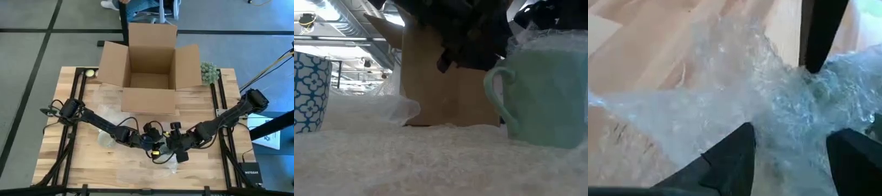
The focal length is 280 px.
The hand-frame displacement from the fingertips to the gathered bubble wrap at pixel (790, 127) is 0.2 centimetres to the right, 0.0 centimetres up and 1.0 centimetres forward.
